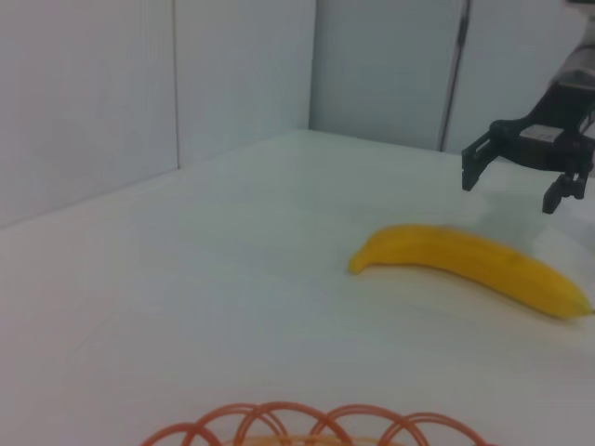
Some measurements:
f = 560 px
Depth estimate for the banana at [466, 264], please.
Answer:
about 514 mm
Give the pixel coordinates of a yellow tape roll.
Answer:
yellow tape roll not visible
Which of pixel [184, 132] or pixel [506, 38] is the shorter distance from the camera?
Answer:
pixel [184, 132]
